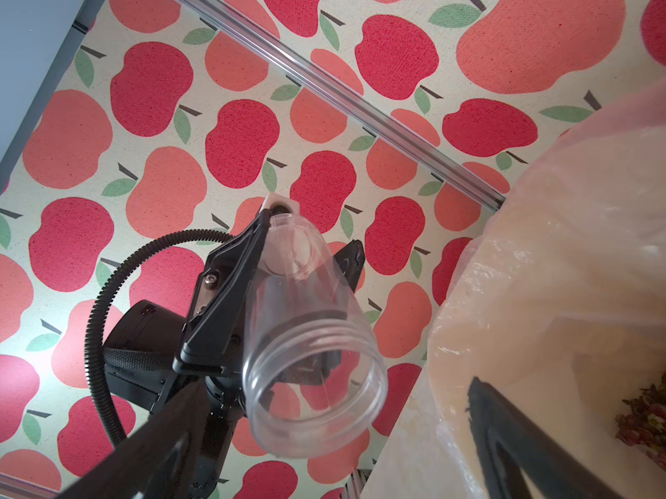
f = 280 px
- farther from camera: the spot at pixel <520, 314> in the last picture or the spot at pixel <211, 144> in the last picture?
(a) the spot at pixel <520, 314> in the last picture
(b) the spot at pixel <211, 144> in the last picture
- (b)
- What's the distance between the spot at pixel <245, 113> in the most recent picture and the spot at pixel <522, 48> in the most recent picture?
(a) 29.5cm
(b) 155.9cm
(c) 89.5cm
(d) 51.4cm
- (d)
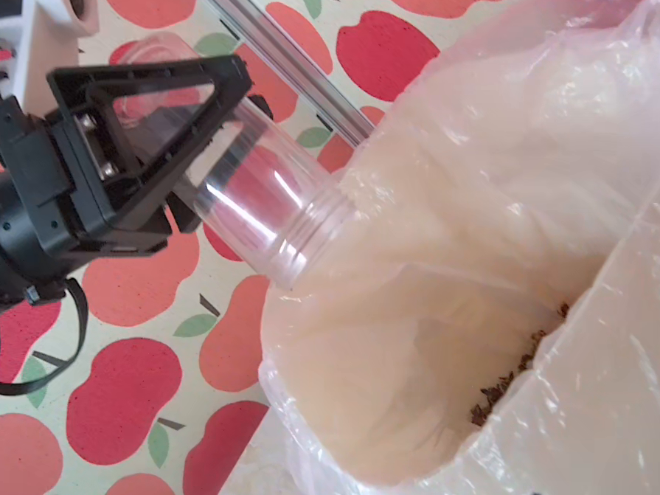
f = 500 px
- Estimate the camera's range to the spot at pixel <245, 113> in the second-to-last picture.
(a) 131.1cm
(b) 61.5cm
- (b)
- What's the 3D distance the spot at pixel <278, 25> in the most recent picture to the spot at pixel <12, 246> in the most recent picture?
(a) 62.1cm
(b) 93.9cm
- (a)
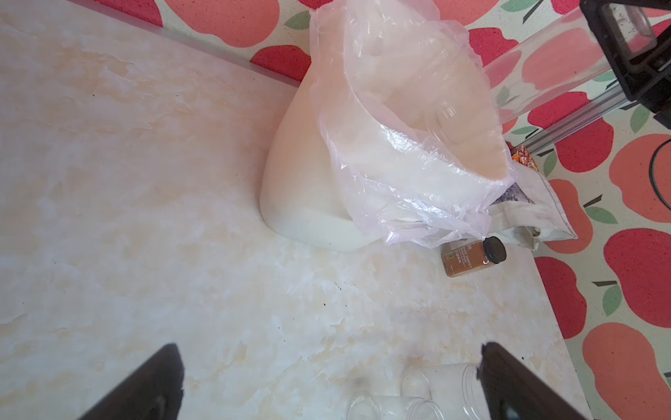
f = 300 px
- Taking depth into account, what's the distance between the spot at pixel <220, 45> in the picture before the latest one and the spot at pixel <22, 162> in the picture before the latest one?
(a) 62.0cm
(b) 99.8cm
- (a)
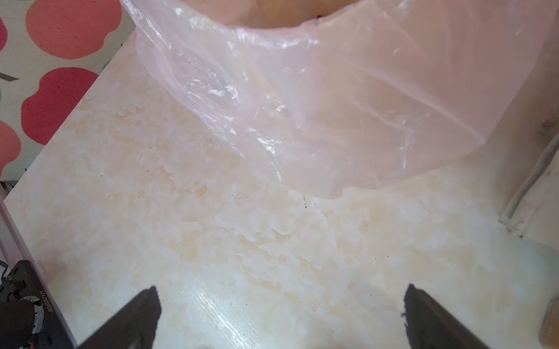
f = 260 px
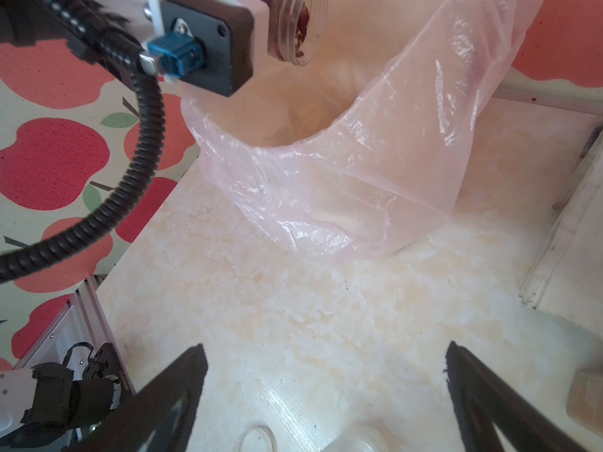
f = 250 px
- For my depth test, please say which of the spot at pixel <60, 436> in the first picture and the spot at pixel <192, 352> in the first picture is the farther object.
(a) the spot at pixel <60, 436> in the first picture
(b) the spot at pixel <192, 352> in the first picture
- (a)
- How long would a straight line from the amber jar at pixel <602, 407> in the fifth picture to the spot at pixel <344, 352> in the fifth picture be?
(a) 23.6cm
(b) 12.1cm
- (a)
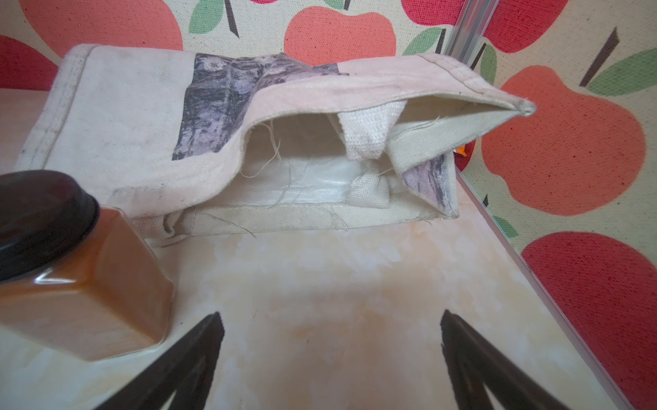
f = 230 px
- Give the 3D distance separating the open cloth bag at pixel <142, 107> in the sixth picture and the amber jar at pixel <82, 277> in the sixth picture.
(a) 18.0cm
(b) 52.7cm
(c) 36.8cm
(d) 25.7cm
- (a)
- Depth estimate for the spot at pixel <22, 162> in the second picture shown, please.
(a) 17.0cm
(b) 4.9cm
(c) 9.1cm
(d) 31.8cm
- (a)
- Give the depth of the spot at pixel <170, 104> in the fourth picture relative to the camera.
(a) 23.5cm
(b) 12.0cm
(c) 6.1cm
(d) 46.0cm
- (d)
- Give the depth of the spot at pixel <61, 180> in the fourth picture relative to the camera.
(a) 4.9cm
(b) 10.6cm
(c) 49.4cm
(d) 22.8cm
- (c)
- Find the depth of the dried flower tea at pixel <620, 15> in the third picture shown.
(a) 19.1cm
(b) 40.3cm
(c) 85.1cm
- (a)
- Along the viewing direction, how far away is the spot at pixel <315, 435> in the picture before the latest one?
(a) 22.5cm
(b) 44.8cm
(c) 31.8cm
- (c)
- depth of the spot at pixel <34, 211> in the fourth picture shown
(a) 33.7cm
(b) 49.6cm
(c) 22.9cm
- (b)
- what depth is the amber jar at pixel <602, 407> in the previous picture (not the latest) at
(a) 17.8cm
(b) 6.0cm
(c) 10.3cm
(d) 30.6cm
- (a)
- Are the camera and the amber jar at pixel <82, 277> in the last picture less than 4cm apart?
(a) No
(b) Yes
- (a)
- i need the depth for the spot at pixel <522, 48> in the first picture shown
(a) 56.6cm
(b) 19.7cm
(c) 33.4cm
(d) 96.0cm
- (c)
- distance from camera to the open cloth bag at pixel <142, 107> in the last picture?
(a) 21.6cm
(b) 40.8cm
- (a)
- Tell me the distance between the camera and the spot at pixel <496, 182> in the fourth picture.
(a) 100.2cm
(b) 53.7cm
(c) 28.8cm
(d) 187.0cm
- (c)
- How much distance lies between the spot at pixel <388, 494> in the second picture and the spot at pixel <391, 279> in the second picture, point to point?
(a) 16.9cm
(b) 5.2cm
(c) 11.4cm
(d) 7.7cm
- (a)
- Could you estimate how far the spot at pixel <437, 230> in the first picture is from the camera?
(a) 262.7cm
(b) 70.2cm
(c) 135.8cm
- (b)
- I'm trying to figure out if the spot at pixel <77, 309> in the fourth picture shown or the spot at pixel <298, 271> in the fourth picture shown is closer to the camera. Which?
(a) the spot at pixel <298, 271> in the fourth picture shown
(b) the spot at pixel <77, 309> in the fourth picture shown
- (a)
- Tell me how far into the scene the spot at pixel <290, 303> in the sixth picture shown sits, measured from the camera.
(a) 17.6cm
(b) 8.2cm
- (a)
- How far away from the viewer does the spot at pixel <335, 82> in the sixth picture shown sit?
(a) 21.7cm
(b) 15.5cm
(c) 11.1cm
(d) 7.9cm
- (b)
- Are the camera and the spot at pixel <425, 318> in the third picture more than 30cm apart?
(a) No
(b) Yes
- (b)
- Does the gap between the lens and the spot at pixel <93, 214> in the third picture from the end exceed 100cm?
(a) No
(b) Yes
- (a)
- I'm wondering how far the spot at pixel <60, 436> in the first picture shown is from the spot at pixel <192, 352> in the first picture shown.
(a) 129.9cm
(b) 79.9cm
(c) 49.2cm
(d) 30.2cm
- (b)
